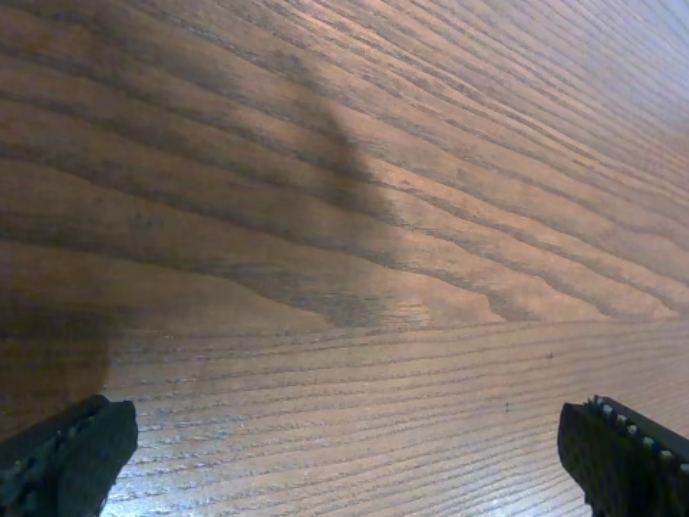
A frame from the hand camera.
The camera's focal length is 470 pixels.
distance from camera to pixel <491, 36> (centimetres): 19.8
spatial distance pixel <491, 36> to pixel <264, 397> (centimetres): 17.3
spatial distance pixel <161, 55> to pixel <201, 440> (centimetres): 9.9
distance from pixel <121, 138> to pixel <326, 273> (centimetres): 6.7
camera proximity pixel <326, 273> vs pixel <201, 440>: pixel <201, 440>
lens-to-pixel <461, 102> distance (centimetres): 18.6
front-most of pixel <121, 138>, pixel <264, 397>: pixel <121, 138>
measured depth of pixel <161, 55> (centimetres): 11.8
